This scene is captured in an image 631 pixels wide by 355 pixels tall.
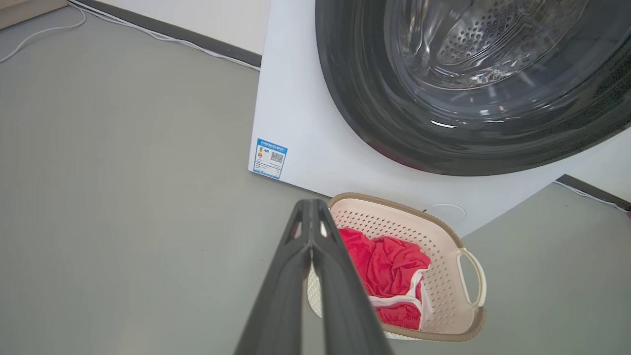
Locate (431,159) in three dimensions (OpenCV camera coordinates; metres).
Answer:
(0.216, -0.050, 0.450)

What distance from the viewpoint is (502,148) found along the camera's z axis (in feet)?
1.349

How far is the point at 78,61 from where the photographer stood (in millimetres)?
663

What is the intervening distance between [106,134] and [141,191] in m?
0.192

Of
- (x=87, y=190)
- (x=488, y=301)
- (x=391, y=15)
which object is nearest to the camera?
(x=391, y=15)

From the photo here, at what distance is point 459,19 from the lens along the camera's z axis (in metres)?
0.336

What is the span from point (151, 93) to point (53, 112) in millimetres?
223

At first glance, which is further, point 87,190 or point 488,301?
point 488,301

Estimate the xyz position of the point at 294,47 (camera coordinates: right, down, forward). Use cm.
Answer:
(-3.1, -21.5, 37.2)

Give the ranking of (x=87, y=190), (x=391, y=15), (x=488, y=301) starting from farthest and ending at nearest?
(x=488, y=301) → (x=87, y=190) → (x=391, y=15)

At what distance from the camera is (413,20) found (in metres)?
0.343

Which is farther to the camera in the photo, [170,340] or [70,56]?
[70,56]

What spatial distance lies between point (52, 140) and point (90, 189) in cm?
16.7

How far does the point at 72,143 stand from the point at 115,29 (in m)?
0.555

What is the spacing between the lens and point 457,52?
1.210ft

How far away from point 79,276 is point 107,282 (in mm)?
44

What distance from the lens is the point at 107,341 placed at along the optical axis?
1.124 ft

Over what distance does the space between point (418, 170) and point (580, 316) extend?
74.4 centimetres

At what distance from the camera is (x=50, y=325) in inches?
13.02

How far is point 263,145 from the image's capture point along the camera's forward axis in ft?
1.708

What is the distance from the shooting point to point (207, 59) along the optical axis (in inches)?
33.97

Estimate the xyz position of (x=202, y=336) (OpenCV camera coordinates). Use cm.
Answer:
(-18.1, 24.1, 38.4)

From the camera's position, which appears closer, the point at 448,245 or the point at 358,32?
the point at 358,32
